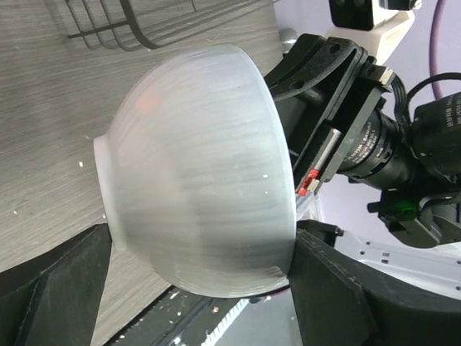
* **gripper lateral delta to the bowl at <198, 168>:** right by 0.2 cm
